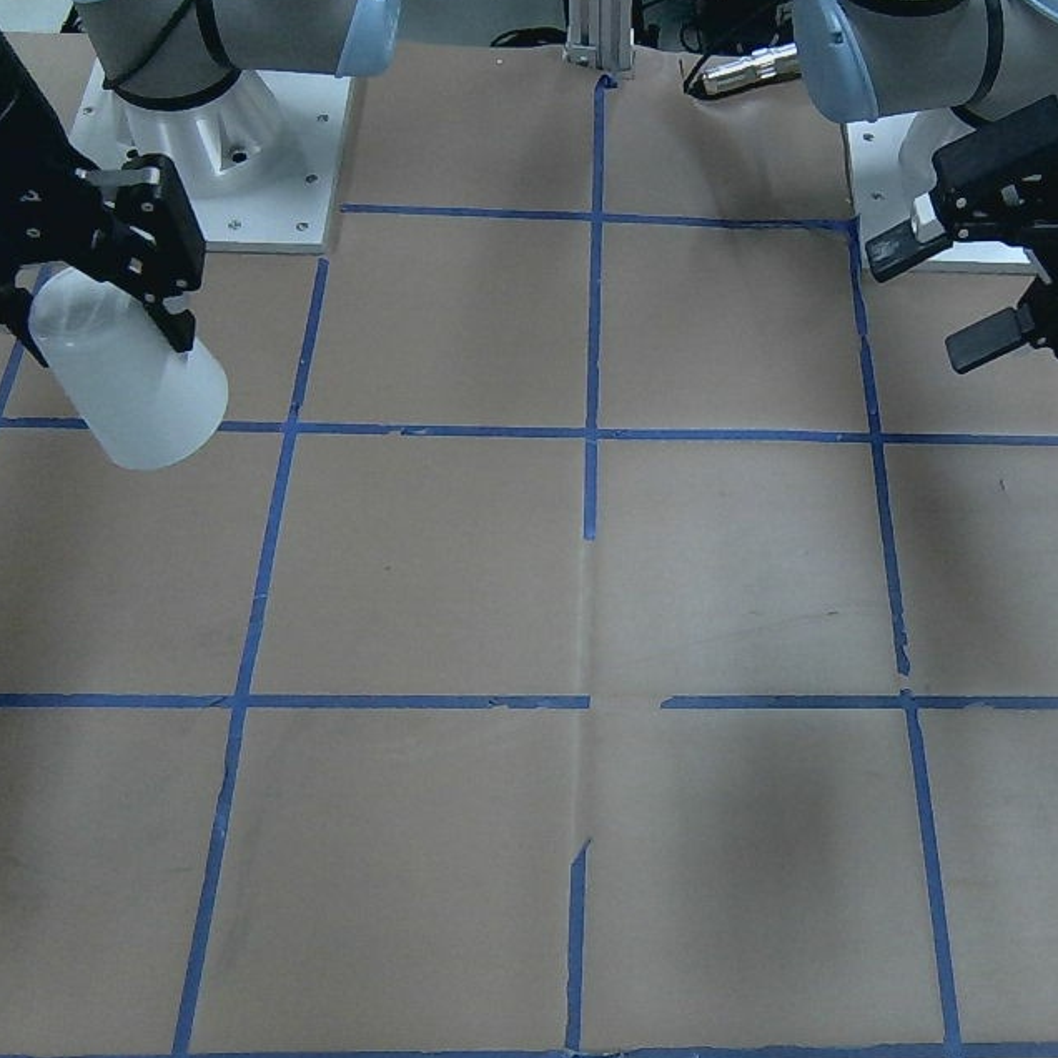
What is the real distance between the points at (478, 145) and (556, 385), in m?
0.306
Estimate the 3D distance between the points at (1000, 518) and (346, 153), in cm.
69.8
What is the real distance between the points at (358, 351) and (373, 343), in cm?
1.6
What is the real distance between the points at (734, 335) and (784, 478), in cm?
15.7
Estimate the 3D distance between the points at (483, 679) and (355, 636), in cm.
10.3
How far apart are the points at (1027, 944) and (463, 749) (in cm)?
41.0
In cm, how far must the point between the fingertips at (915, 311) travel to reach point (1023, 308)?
6.1
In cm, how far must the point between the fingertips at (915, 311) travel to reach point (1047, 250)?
6.9
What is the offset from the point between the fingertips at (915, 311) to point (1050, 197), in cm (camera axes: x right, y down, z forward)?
4.5, -3.8, -6.4
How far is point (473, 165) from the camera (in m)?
1.115
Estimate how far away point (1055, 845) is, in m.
0.814
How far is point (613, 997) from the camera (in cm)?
75.0
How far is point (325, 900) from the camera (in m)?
0.772
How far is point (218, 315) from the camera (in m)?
1.012
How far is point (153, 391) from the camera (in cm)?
57.1
